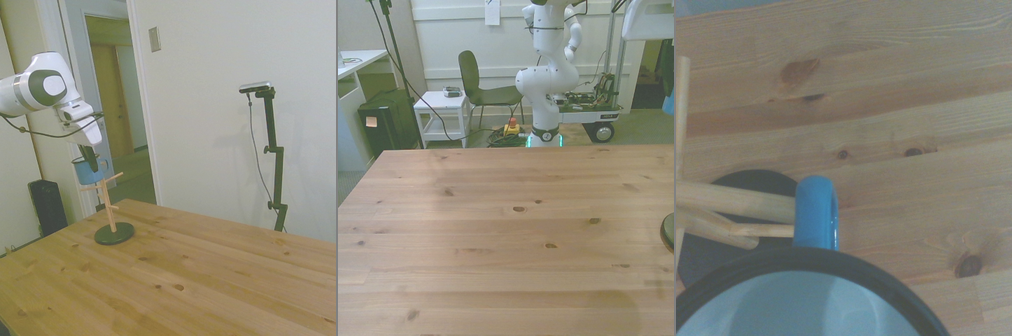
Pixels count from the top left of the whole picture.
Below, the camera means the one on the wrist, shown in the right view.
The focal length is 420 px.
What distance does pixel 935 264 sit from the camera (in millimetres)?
448

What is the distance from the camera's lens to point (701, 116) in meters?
0.492

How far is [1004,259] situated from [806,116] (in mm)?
266

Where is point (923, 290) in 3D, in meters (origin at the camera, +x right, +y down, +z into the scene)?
(0.082, 0.126, 0.441)

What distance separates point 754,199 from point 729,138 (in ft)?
1.084

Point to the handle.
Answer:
(815, 212)

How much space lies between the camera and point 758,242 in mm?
438

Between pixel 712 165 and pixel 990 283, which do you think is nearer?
pixel 990 283

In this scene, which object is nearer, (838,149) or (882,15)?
(838,149)

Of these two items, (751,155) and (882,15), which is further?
(882,15)

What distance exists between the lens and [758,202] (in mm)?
172

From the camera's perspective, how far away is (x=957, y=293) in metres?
0.440

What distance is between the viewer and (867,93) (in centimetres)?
49.8

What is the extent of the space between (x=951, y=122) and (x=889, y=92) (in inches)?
3.12

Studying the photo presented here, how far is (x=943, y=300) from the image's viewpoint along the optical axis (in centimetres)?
43.8

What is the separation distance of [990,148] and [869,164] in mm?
137

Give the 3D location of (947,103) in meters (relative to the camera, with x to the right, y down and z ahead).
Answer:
(0.119, -0.074, 0.494)

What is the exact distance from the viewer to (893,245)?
45.3 cm
